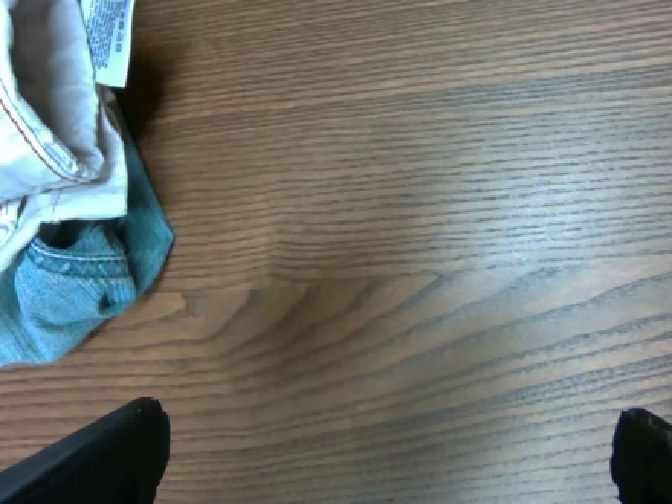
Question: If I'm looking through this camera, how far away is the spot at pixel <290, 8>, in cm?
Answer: around 25.7 cm

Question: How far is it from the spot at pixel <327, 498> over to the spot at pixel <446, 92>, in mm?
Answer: around 210 mm

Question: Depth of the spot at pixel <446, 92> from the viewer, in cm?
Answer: around 23.9 cm

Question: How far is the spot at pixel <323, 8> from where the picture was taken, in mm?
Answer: around 253 mm

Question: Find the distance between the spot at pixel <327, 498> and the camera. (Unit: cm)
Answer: around 24.9 cm

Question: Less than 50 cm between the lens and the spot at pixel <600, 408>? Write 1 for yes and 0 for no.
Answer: 1

